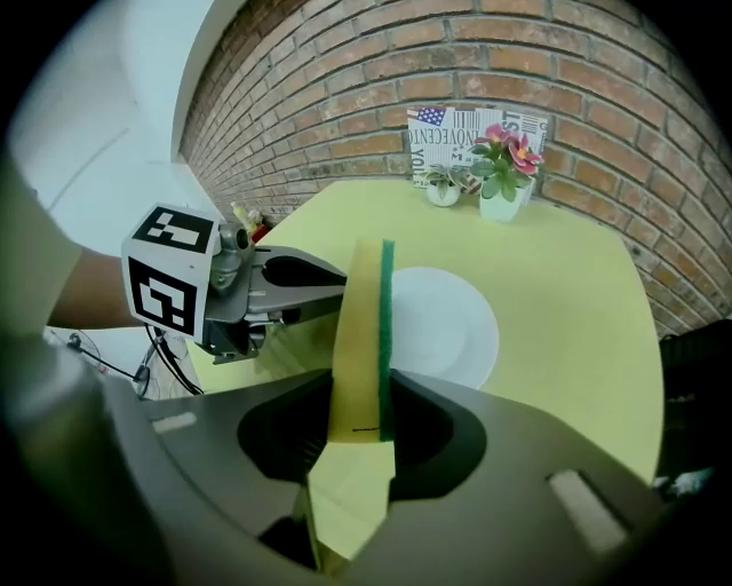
Operator: I want to know how far point (312, 153) is from the camera. In cm, please. Reply in plain English.
Robot: Maybe 47.7 centimeters.
Operator: From where this photo was taken, how far away is point (464, 183), in cm? Reply in plain English.
Robot: It's about 23.4 centimeters away.
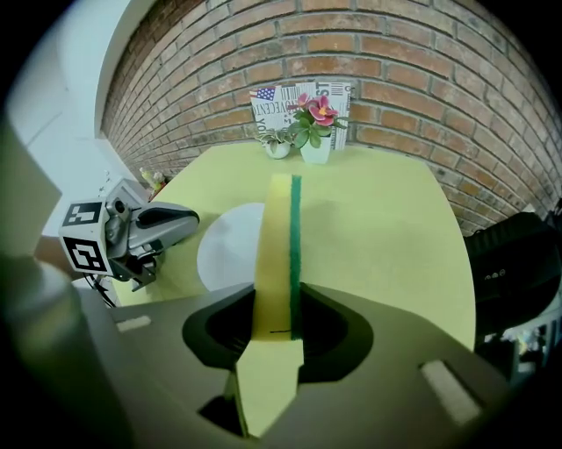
Operator: I want to know how far point (324, 138) is from the camera. In cm, please. Reply in plain English.
Robot: Maybe 23.1 centimeters.
Operator: From where this photo was taken, how far away is point (275, 137), in cm? Reply in plain English.
Robot: It's about 27.2 centimeters away.
